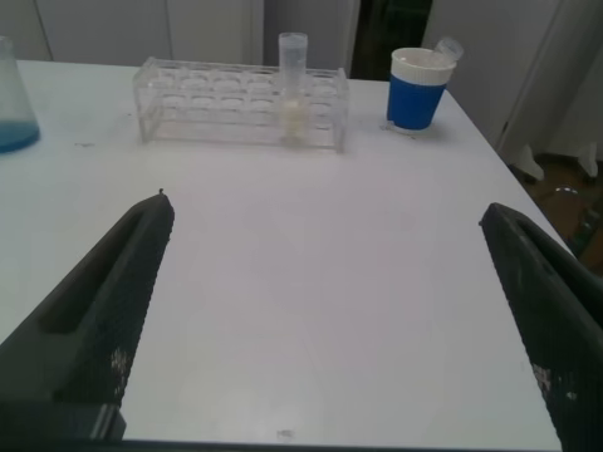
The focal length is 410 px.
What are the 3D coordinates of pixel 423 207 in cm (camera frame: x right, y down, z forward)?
(12.4, -1.8, 41.6)

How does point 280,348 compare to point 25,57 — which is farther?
point 25,57

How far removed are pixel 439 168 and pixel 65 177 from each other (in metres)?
0.407

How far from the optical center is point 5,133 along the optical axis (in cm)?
42.7

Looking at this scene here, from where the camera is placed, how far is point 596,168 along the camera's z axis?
71.67 inches

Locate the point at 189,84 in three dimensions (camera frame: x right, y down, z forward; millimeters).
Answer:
(-131, -165, 475)

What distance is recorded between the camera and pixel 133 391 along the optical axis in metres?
0.249

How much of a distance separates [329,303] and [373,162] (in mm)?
220

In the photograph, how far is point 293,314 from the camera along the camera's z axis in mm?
303

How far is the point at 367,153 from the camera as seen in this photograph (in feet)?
1.612

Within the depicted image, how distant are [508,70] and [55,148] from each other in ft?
5.101

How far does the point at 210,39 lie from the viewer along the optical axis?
1.189m

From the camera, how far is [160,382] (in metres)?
0.255

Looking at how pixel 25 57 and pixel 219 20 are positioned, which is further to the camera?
pixel 25 57

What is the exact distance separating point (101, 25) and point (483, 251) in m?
1.380

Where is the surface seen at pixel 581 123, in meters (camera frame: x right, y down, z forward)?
(1.248, -0.457, 1.832)

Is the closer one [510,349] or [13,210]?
[510,349]

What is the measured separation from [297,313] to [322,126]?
0.895ft

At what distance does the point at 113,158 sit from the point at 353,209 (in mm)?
268

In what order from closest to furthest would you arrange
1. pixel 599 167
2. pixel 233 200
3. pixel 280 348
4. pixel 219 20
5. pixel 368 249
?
pixel 280 348 → pixel 368 249 → pixel 233 200 → pixel 219 20 → pixel 599 167

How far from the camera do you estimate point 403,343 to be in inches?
11.44

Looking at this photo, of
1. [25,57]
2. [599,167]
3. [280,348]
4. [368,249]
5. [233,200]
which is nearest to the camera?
[280,348]

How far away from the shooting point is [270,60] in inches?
49.41
